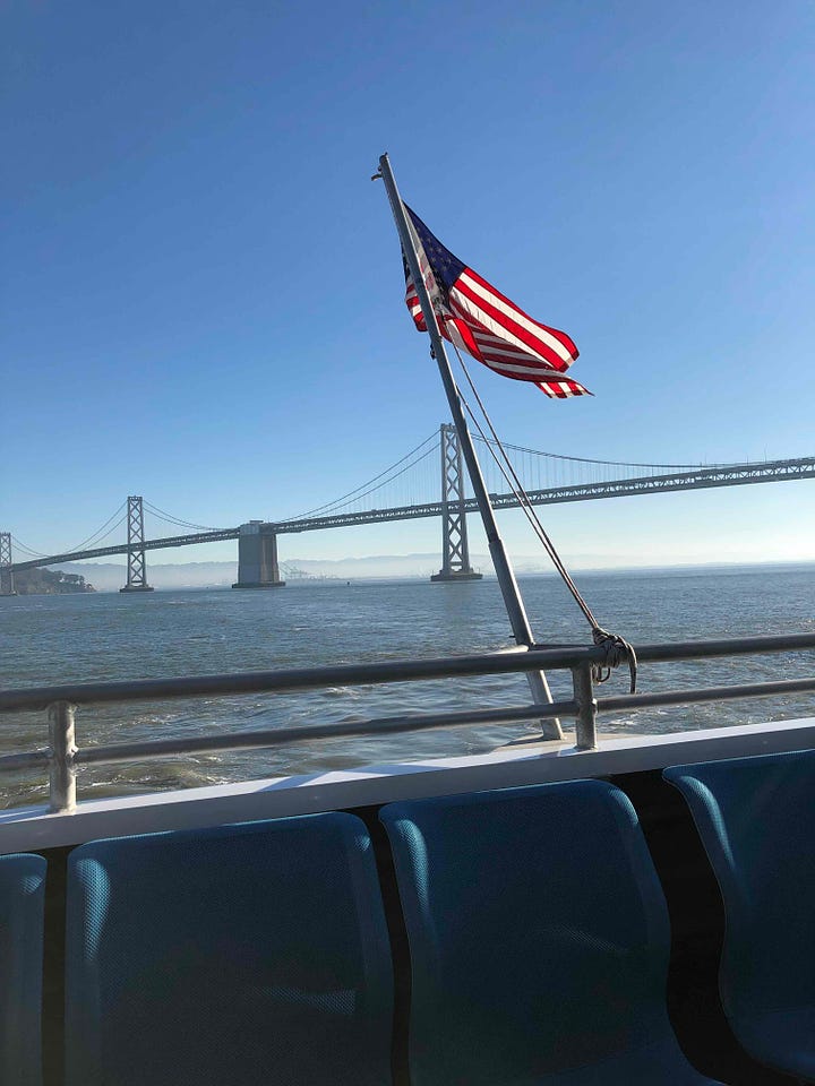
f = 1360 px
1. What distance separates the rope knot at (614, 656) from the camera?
That's 2405 mm.
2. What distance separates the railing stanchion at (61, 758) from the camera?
That's 2124 mm.
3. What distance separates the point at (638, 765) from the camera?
That's 2350 mm.
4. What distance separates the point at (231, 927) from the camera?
That's 1833 mm.
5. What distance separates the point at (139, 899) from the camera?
That's 1818 mm.
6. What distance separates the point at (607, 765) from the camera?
That's 2339 mm.
